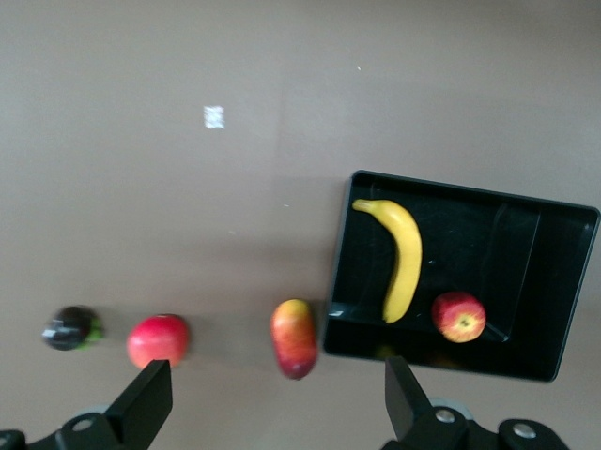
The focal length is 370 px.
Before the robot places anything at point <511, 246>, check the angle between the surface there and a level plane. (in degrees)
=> 1
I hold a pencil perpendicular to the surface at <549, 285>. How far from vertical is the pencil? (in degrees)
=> 89
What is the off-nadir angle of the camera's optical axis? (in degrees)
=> 9
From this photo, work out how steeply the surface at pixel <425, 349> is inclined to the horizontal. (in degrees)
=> 87
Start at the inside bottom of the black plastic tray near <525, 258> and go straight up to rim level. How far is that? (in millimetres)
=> 96
